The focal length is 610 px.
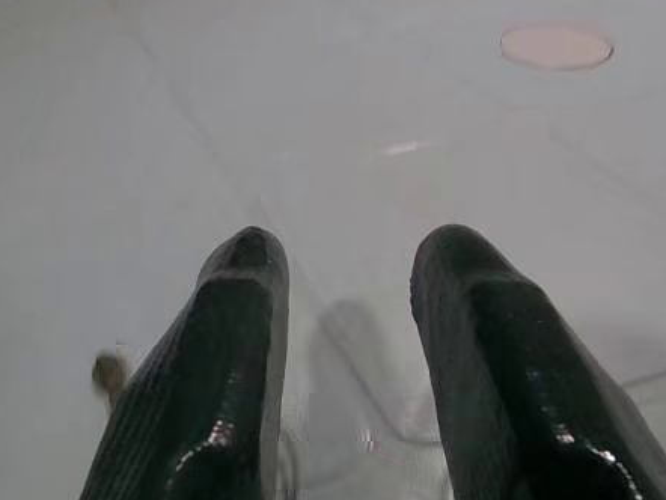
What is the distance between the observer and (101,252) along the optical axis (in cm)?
18.2

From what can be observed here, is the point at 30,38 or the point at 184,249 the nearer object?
the point at 184,249

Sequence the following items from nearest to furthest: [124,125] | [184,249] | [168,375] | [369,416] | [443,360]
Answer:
[168,375] → [443,360] → [369,416] → [184,249] → [124,125]

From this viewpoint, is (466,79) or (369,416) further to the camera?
(466,79)

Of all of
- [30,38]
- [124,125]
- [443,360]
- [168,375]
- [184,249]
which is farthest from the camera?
[30,38]

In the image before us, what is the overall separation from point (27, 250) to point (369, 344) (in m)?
0.111

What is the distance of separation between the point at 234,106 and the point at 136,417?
20.1cm

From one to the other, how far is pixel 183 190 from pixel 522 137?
0.388 ft

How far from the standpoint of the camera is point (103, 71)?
28.4cm

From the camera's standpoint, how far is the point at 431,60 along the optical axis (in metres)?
0.267

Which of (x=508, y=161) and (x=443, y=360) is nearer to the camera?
(x=443, y=360)

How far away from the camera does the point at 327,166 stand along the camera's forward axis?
0.209 m

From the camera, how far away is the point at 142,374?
68mm

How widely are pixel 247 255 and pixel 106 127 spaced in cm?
17.9

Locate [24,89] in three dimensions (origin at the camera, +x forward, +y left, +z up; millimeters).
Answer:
(274, 143, 74)

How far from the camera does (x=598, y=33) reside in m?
0.276

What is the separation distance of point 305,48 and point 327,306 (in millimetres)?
170

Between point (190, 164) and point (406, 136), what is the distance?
0.256 ft

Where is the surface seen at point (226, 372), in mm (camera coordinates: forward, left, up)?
(65, 11, -13)

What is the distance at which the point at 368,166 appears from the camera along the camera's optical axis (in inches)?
8.17

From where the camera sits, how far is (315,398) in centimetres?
13.8

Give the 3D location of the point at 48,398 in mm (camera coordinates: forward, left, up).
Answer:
(142, 66, -34)

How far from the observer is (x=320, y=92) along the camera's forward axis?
252mm
